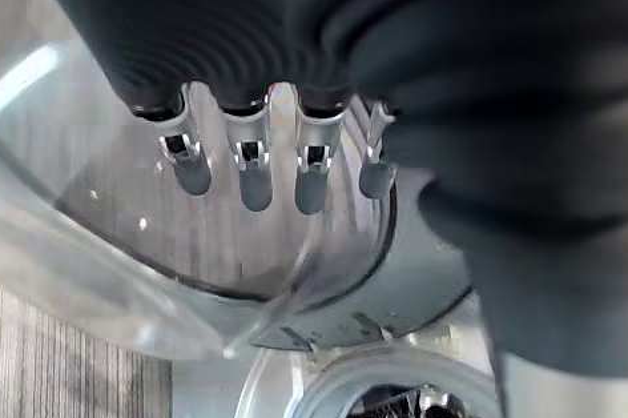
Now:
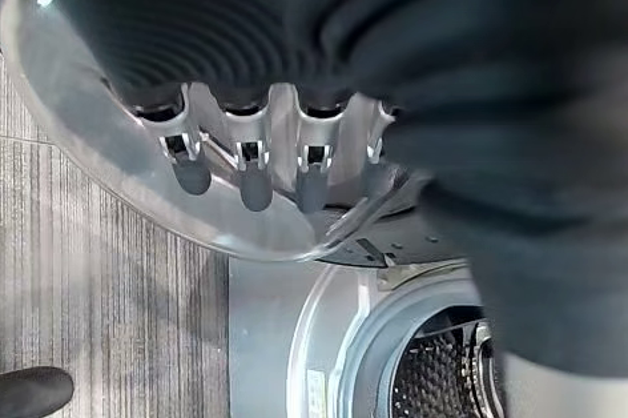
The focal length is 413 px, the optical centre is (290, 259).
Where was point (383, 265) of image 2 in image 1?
[309, 350]
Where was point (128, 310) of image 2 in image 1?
[62, 402]
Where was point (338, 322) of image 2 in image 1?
[276, 405]
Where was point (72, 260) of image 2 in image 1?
[4, 353]
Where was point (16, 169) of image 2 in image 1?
out of view
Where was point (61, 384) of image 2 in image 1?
out of view
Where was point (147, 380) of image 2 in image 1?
out of view
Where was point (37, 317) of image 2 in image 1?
out of view
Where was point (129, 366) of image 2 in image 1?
out of view
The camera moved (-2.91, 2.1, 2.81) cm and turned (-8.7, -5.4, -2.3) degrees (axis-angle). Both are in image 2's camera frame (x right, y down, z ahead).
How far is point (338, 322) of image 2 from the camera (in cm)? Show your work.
Same point in image 1: (276, 405)
Lens distortion: small
Corrected for the turn = (276, 405) rotated by (8.7, 5.4, 2.3) degrees = (310, 338)
Parallax in x = 310 - 338 = -28 px
Pixels from centre = 310 - 290 = 20 px
Depth = (focal length × move right - pixels from centre × move ahead) / parallax = (413 × (-2.91) - 20 × 2.81) / (-28) = (-1201.83 - 56.2) / (-28) = -1258.03 / (-28) = 44.9 cm
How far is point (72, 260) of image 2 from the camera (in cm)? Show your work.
Same point in image 1: (4, 353)
Lens distortion: small
Corrected for the turn = (4, 353) rotated by (8.7, 5.4, 2.3) degrees = (61, 275)
Parallax in y = 275 - 260 = 15 px
Pixels from centre = 275 - 259 = 16 px
Depth = (focal length × move down - pixels from centre × move ahead) / parallax = (413 × 2.1 - 16 × 2.81) / 15 = (867.3 - 44.96) / 15 = 822.34 / 15 = 54.8 cm
